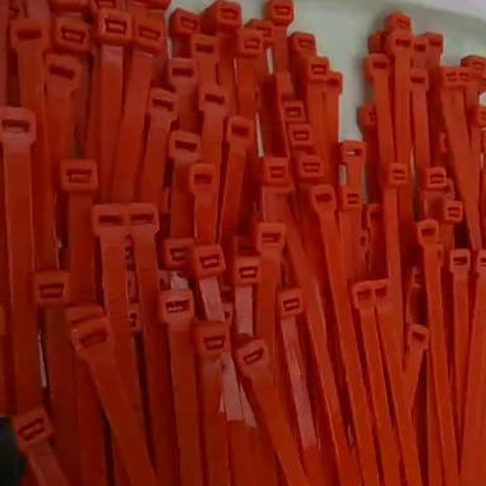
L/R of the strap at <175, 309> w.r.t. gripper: left
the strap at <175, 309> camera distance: 13.3cm
